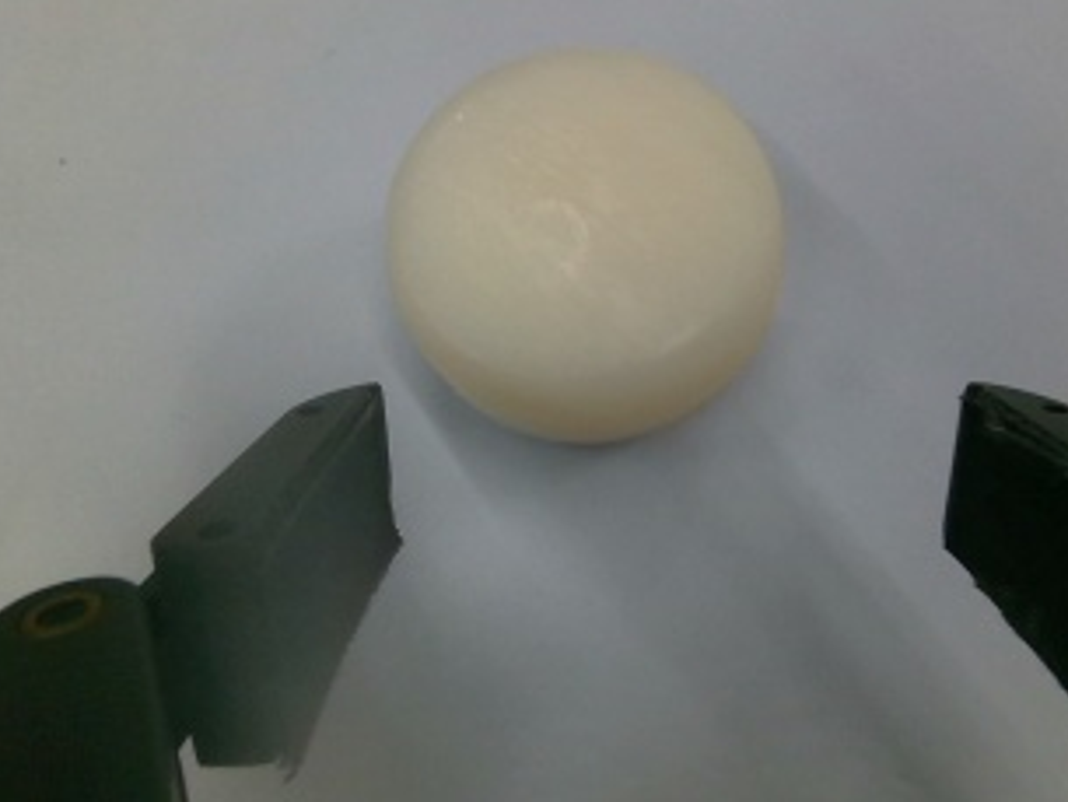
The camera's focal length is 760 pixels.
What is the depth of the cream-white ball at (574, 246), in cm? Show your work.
Real size ~ 6.5 cm
Edges: (386, 246), (782, 246)
Size in pixels = 782 - 386 = 396 px
Depth = focal length * real size / size in pixels = 760 * 6.5 / 396 = 12.5 cm
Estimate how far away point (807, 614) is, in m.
0.136
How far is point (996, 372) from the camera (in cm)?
14.7
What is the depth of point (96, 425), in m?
0.153
